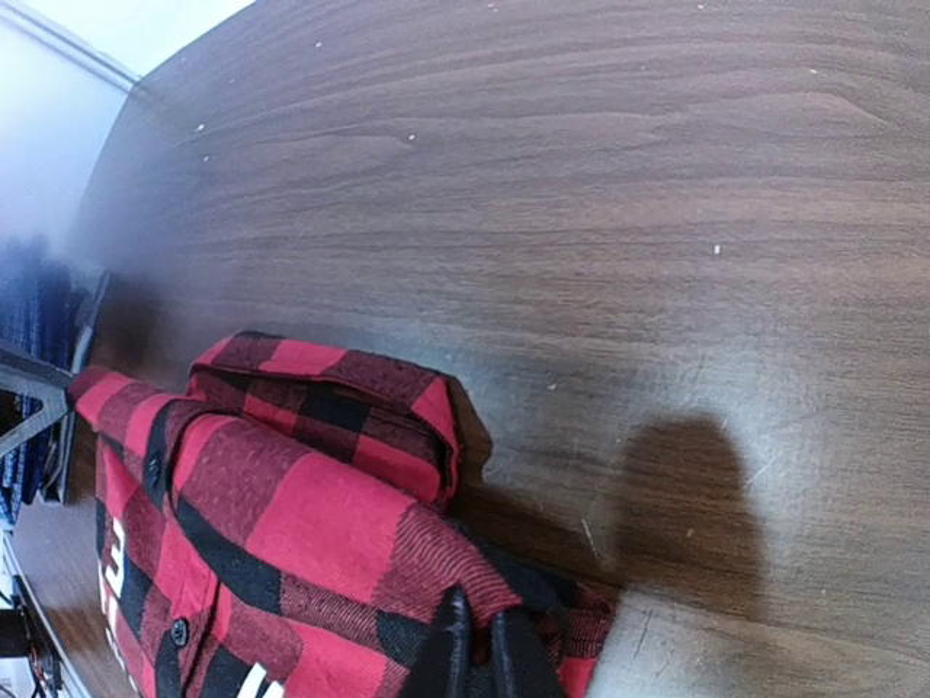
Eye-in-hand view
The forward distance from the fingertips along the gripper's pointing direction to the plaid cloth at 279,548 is 2.4 centimetres.
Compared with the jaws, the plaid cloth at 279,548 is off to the left.
